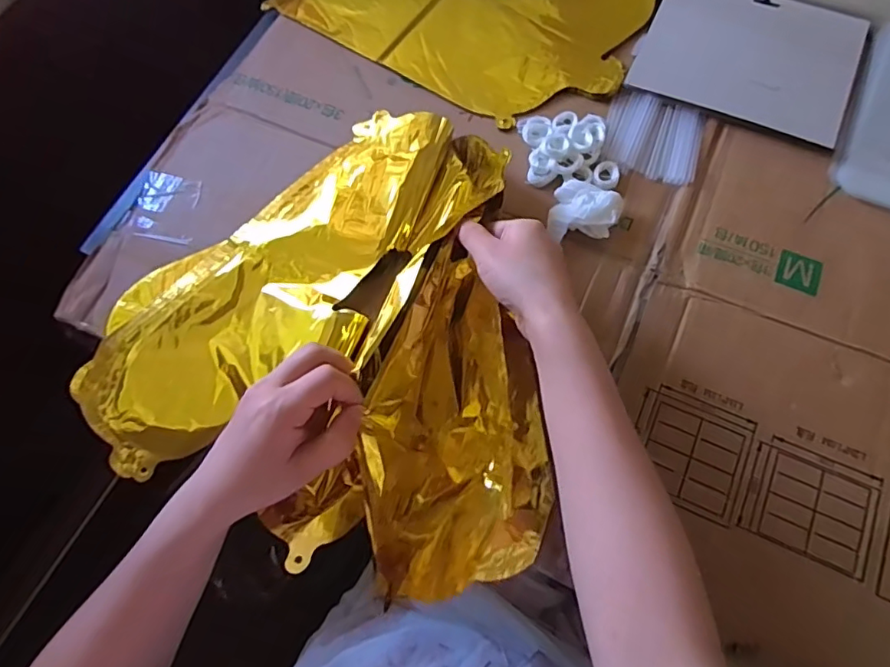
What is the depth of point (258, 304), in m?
0.371
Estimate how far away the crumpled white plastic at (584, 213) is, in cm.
46.9
